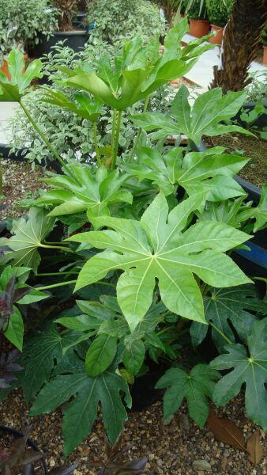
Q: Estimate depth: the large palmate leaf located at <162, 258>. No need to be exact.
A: Its depth is about 125 cm.
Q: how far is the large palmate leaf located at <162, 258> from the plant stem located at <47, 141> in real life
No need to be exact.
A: Around 50 cm.
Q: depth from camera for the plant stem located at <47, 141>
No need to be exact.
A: About 160 cm.
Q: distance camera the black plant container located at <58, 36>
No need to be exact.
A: I'd say 396 cm.
